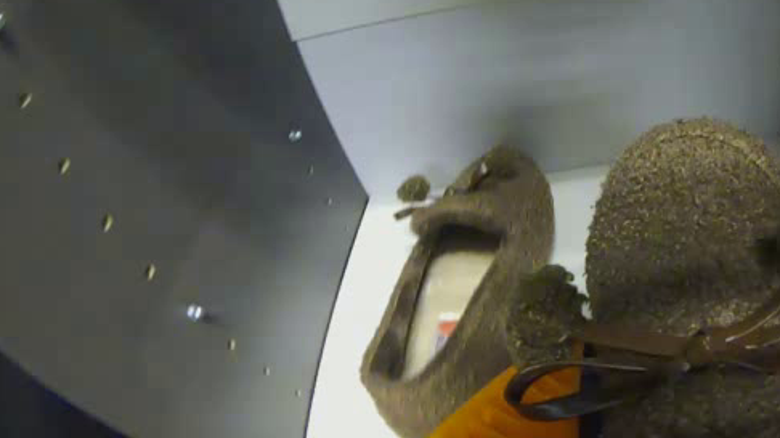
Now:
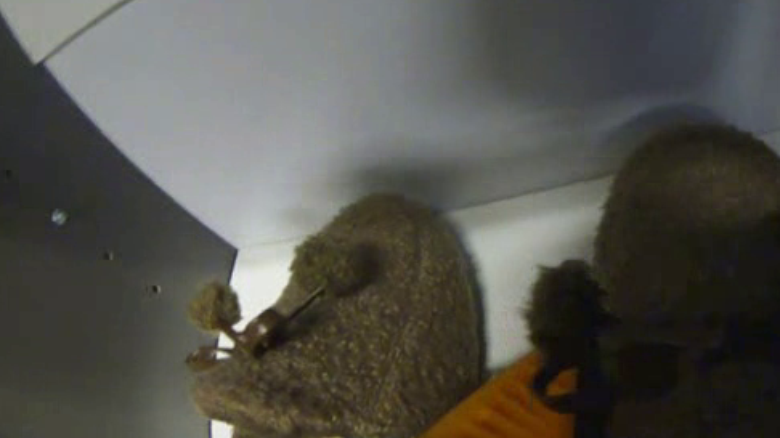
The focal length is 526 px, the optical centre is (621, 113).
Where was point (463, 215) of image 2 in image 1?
[547, 172]
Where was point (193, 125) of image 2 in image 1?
[399, 94]
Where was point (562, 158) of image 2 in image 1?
[603, 141]
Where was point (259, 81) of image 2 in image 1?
[458, 74]
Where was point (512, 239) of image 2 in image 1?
[570, 184]
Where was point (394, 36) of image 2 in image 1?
[540, 62]
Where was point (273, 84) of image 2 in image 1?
[466, 77]
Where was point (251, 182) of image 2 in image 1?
[416, 136]
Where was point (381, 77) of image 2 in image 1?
[526, 82]
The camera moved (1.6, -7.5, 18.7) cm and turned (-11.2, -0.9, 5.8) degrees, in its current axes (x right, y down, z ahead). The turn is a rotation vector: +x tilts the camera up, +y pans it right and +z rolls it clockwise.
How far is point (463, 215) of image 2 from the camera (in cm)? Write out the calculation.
Match in image 1: (547, 172)
Lens distortion: too large to triangulate
Depth by eye ≈ 22.7 cm
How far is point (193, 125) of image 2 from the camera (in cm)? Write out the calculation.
Match in image 1: (399, 94)
Lens distortion: too large to triangulate
Depth by eye ≈ 16.1 cm
